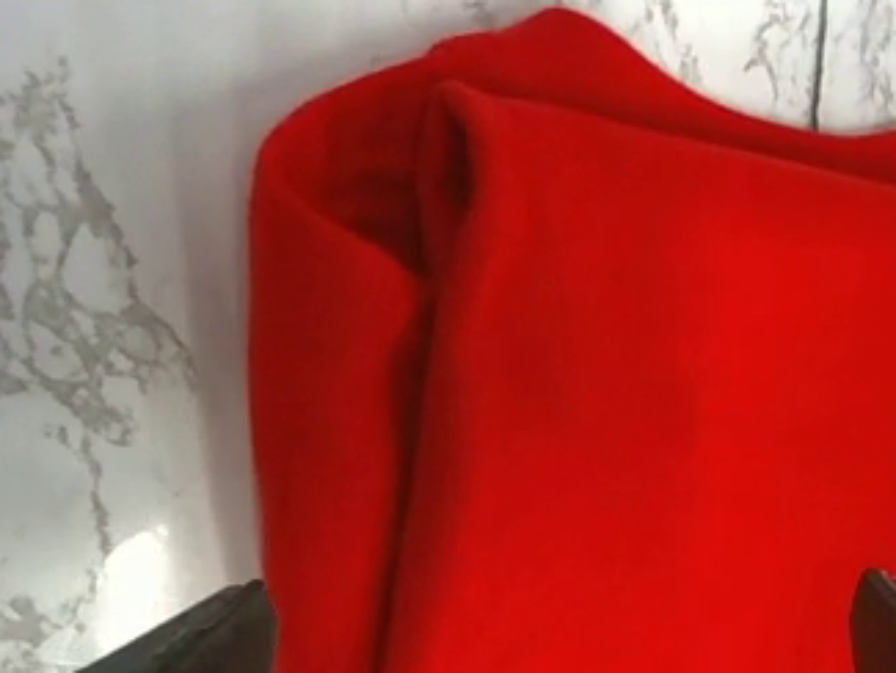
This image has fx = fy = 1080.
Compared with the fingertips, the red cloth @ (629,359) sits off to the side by 0.5 inches right.
